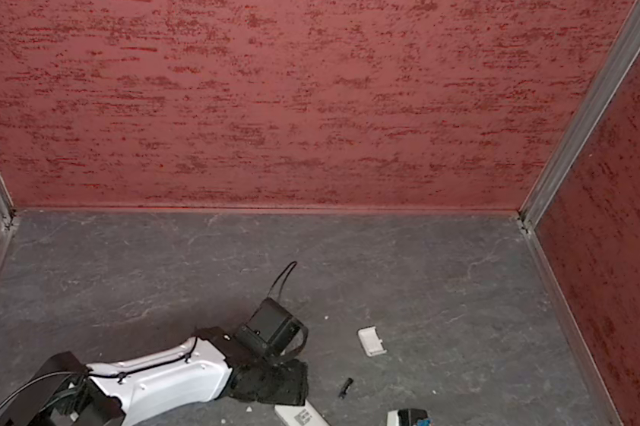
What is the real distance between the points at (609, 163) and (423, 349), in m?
0.49
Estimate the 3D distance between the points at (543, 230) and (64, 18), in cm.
109.2
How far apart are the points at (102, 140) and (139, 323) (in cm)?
38.3
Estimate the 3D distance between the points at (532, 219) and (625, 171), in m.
0.29
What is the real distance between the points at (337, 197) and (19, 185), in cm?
71.5
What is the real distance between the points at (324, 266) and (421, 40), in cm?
46.0
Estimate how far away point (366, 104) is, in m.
1.05
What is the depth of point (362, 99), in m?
1.04
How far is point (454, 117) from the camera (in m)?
1.08
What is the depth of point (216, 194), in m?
1.24
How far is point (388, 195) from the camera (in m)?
1.24
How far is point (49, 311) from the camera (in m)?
1.07
